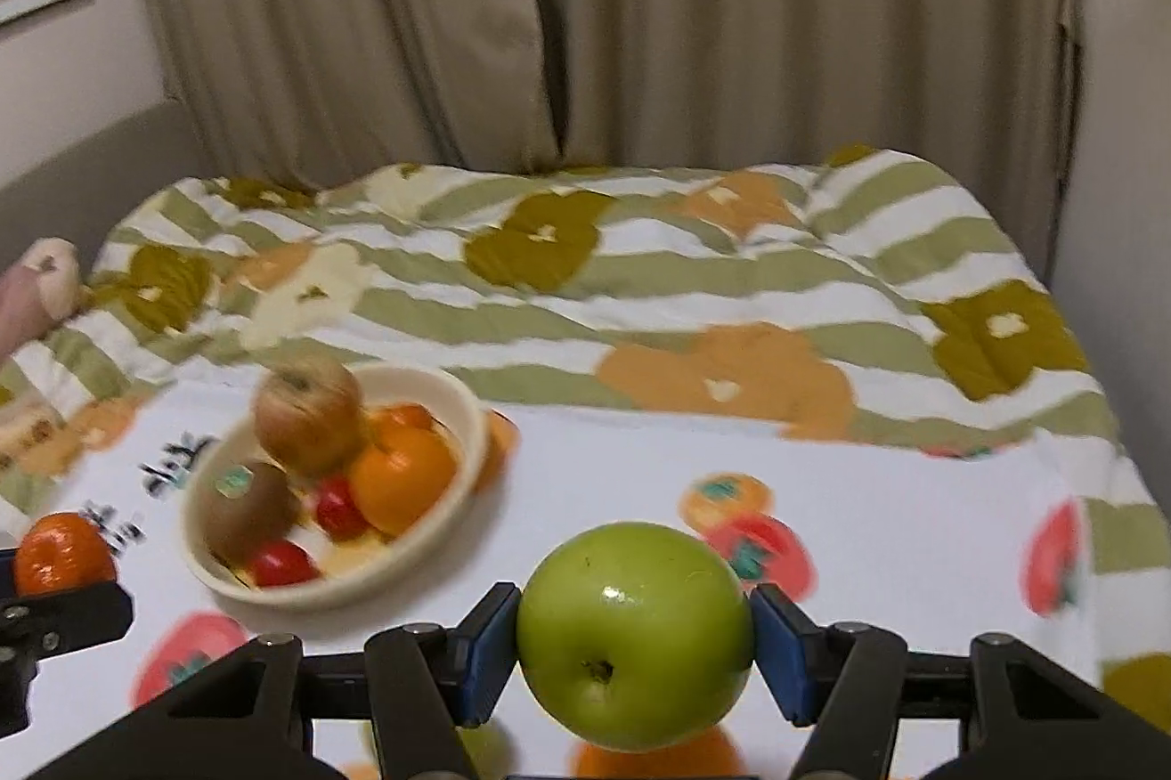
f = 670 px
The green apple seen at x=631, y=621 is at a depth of 114 mm.
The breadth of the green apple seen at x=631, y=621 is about 45 mm.
